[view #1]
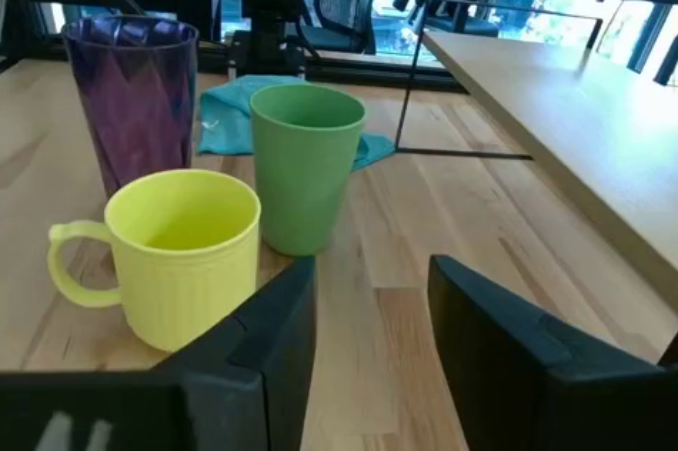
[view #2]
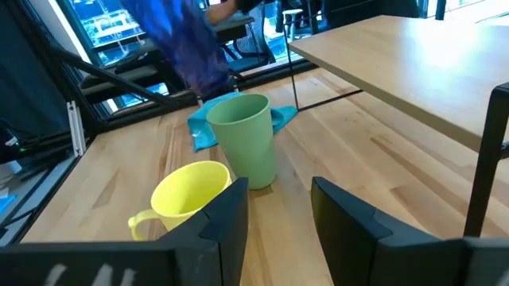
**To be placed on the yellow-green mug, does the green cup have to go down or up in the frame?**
down

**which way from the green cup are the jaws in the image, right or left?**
right

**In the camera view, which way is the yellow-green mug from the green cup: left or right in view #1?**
left

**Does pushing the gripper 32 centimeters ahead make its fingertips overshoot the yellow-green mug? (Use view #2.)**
Yes

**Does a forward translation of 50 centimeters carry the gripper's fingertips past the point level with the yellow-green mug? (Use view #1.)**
Yes

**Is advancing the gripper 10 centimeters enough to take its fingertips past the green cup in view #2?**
No

